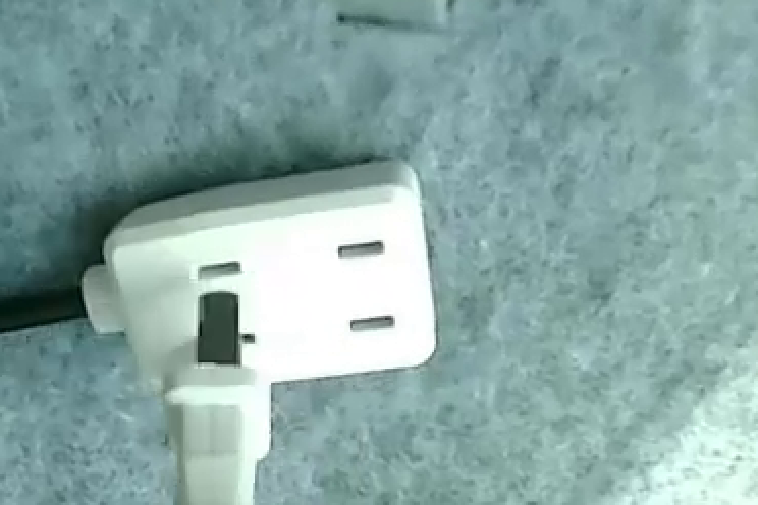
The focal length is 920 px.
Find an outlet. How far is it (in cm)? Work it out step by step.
Location: (320, 253)
Endpoints: (87, 304), (427, 260)
Size in the image = sqrt((427 - 87)^2 + (304 - 260)^2) = 343 px
Physical size: about 5.1 cm
Distance from the camera = focal length * physical size / size in the image = 920 * 5.1 / 343 = 13.7 cm
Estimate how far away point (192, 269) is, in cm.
12.9
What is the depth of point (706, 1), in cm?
11.2
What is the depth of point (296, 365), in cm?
13.6
